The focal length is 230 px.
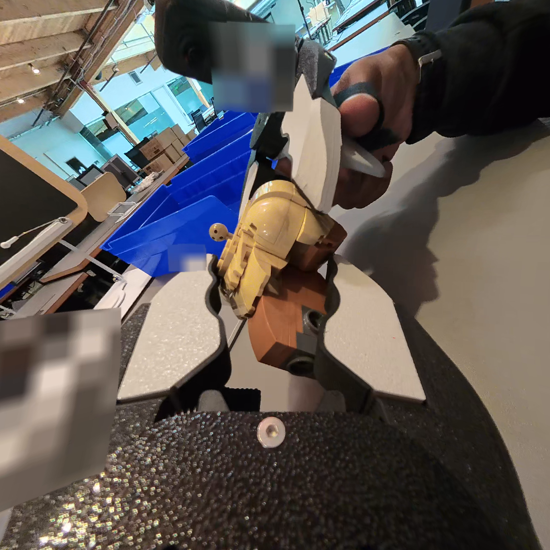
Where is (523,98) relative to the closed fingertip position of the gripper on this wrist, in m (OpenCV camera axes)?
(0.221, -0.145, 0.062)

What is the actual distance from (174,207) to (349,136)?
0.493 metres

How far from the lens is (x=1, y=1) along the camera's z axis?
11.011ft

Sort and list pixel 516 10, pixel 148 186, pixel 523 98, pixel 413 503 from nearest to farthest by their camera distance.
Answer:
pixel 413 503
pixel 516 10
pixel 523 98
pixel 148 186

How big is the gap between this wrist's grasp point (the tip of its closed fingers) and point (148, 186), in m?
2.510

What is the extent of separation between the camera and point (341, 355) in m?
0.069

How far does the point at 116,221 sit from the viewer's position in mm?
1715

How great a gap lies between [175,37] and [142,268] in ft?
1.240

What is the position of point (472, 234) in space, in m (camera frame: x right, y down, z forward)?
(0.161, -0.033, 0.188)

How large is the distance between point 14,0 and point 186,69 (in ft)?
21.229

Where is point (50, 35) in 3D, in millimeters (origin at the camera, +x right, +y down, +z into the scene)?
(-4440, -4740, 4565)

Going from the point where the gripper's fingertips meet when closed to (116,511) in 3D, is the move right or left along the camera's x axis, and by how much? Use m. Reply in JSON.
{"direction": "left", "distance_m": 0.026}

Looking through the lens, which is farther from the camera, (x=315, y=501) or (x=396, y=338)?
(x=396, y=338)

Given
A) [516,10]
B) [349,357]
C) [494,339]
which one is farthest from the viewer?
[516,10]

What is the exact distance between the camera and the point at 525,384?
0.120 metres

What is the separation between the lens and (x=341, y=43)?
9.081ft

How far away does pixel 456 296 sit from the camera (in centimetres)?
16.4

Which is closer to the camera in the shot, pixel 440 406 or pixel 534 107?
pixel 440 406

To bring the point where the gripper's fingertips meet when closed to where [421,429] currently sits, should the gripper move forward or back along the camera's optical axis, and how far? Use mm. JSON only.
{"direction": "back", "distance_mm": 90}

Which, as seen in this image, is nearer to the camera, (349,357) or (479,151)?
(349,357)

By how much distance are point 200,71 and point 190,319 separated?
0.599 feet

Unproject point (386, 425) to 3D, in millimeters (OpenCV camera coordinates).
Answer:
(25, 33, 51)

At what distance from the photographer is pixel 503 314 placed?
0.471 ft

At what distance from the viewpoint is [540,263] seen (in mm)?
152

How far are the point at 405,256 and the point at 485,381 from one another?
0.358 feet

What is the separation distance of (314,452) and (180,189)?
56.6 centimetres

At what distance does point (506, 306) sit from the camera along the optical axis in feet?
0.477
